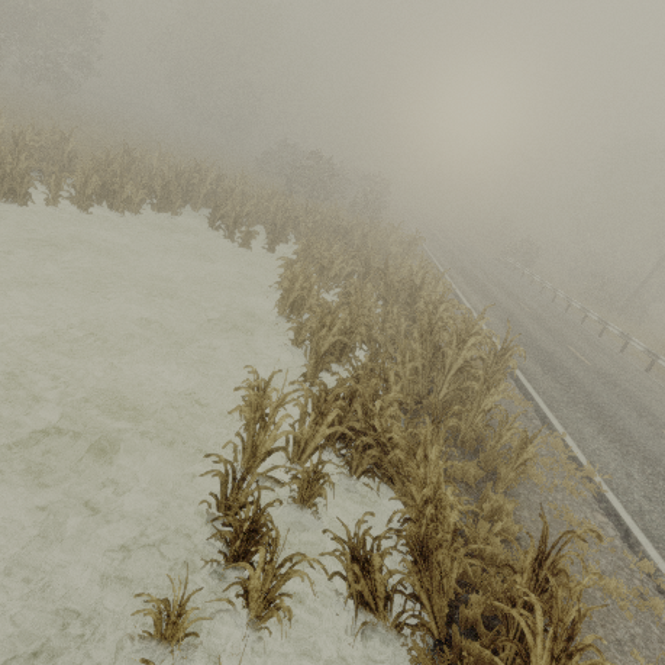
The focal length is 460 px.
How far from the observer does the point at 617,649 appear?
5.81 m

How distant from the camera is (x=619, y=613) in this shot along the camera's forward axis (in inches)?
251

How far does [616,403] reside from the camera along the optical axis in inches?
544

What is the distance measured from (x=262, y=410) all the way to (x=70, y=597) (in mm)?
2778

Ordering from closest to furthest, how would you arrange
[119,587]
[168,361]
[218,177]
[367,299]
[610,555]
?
[119,587] → [610,555] → [168,361] → [367,299] → [218,177]

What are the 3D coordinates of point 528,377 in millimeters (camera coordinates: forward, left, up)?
(13420, -5274, -1169)

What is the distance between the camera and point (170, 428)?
7.29 metres

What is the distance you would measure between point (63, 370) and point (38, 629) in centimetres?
435

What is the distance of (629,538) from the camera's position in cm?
794

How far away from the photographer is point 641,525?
829cm

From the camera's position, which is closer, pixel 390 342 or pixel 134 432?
pixel 134 432

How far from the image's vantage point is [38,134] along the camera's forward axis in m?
15.8

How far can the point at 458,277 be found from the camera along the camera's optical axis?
2490 cm

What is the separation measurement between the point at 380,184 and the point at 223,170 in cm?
1502

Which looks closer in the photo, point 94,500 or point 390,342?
point 94,500

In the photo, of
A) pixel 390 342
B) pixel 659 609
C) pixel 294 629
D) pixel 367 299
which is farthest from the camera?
pixel 367 299

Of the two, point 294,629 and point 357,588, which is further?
point 294,629

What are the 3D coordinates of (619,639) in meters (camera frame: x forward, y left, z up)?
(5.97, -3.28, -3.53)

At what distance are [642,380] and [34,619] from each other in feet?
63.9
